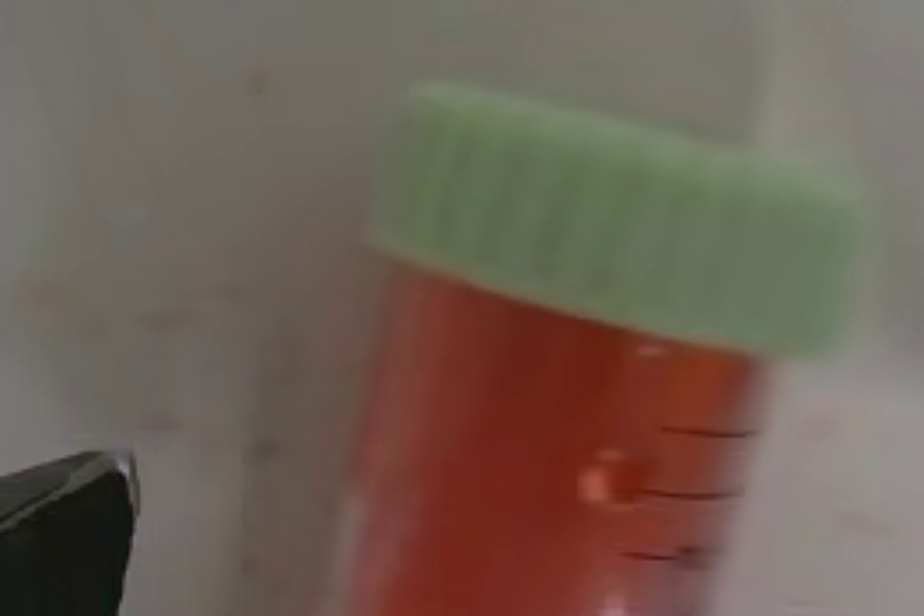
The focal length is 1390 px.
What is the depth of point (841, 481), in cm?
11.8
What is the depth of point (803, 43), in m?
0.113
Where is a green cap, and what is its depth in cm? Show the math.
Position in the image: (586, 215)
Edges: (387, 168), (850, 277)
Span in the image = √((850 - 387)² + (277 - 168)²) = 476 px
Actual span ≈ 3.4 cm
Depth = focal length × actual span / span in the image = 1390 × 3.4 / 476 = 9.9 cm
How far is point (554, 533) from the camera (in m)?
0.099
